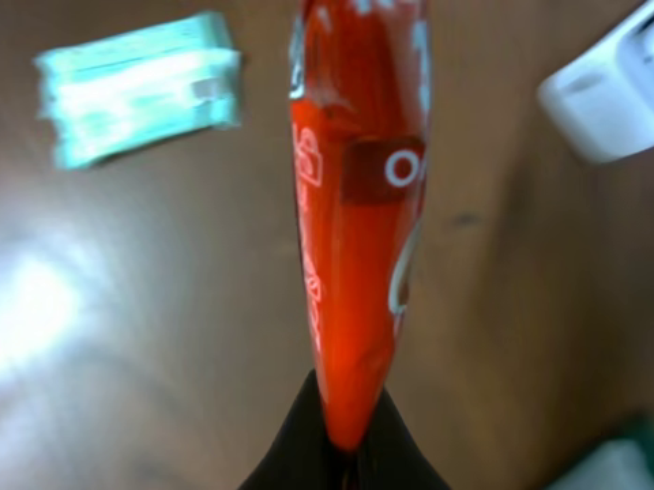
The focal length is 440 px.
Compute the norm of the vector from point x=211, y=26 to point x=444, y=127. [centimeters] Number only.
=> 19.8
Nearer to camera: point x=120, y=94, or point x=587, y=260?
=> point x=120, y=94
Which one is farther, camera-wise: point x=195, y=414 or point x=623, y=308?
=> point x=623, y=308
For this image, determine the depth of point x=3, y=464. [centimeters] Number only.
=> 31.1
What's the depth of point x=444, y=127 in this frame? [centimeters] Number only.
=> 36.0
